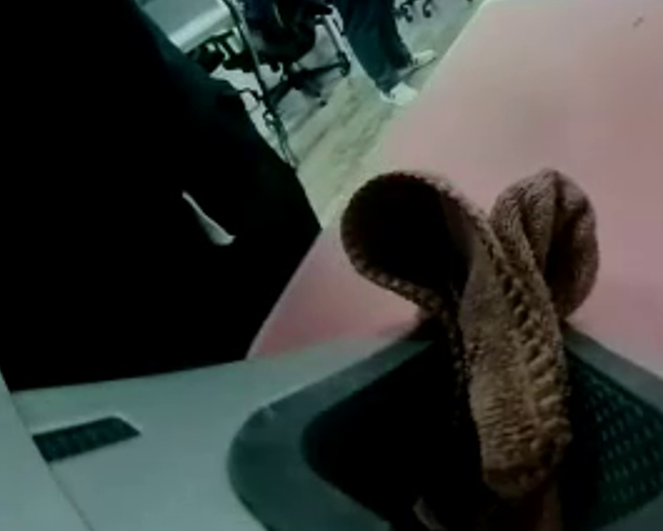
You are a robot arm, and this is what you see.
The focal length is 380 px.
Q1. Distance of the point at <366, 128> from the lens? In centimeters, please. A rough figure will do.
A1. 182

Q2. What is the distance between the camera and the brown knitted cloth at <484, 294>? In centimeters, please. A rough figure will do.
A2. 9

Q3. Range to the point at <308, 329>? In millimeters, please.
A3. 209

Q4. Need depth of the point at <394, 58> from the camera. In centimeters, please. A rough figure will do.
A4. 172

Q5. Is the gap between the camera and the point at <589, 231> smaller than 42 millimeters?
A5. nope

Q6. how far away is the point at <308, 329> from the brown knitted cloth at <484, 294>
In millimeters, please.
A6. 126

